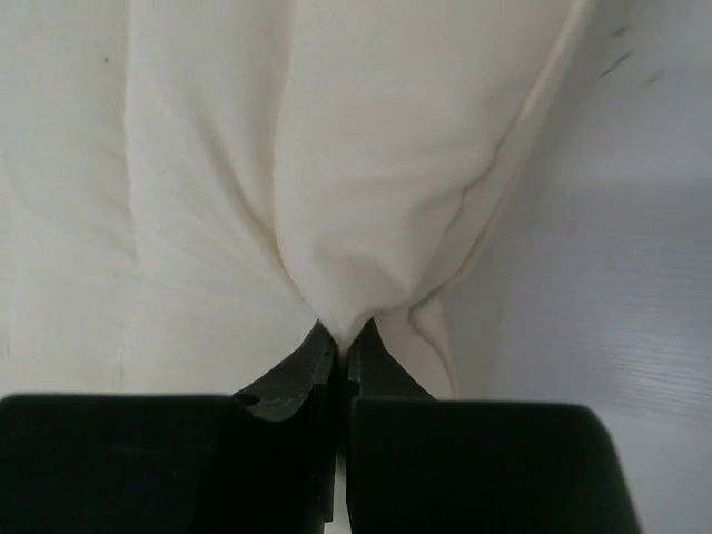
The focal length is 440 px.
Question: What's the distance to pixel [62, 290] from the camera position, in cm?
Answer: 27.0 cm

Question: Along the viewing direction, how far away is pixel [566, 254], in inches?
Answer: 7.4 in

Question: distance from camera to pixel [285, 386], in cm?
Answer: 8.2 cm

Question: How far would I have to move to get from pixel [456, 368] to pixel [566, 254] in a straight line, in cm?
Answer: 7.7 cm

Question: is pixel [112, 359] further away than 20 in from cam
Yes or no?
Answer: no

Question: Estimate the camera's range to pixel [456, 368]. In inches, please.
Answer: 8.6 in

